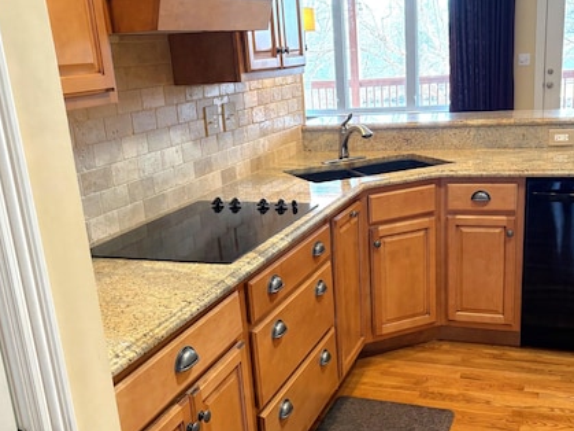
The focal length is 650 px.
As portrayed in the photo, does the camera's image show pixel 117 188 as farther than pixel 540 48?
No

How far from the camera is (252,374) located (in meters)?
1.88

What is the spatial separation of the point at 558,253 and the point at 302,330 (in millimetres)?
1362

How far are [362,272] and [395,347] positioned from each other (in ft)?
1.78

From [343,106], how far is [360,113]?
1.01 feet

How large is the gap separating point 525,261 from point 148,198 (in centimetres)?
171

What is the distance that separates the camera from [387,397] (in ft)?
8.96

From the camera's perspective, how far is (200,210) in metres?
2.48

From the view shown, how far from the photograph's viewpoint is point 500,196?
9.51ft

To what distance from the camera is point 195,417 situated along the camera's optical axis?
5.05ft

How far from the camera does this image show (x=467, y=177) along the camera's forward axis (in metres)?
2.92

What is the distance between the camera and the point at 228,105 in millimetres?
2938

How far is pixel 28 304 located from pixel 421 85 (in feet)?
22.5

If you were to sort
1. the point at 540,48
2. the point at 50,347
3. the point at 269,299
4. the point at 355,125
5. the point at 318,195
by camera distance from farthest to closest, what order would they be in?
the point at 540,48 > the point at 355,125 > the point at 318,195 > the point at 269,299 > the point at 50,347

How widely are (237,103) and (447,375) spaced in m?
1.56

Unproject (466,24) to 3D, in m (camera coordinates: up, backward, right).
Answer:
(1.96, -6.74, 1.84)

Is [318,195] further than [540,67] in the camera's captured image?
No

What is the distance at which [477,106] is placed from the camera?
6892 millimetres

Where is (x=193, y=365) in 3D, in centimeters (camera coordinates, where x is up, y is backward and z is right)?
(-36, -154, -22)

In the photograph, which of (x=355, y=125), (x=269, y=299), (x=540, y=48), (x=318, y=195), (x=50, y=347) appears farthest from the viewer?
(x=540, y=48)

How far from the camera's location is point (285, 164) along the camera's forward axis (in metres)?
3.42

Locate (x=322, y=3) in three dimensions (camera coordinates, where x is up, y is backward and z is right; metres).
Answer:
(2.36, -7.46, 0.41)

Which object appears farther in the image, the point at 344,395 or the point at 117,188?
the point at 344,395
